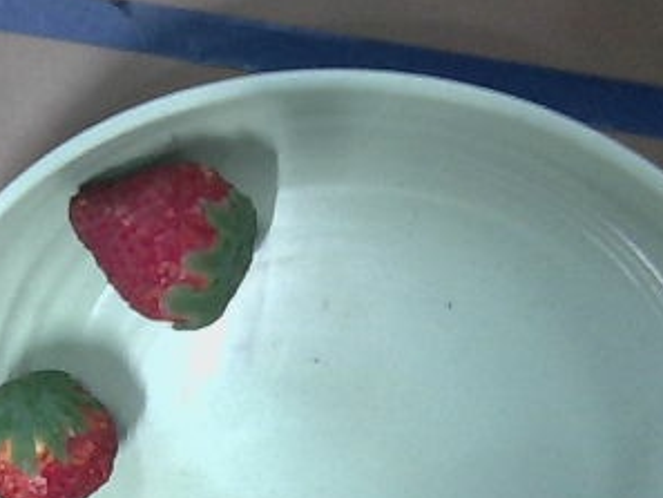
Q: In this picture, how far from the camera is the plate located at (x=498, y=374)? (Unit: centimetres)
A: 22.1 centimetres.
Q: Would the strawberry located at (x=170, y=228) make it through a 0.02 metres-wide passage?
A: No.
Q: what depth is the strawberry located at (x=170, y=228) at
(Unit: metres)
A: 0.191 metres.
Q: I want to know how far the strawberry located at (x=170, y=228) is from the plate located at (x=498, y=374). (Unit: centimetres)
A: 7.9 centimetres.
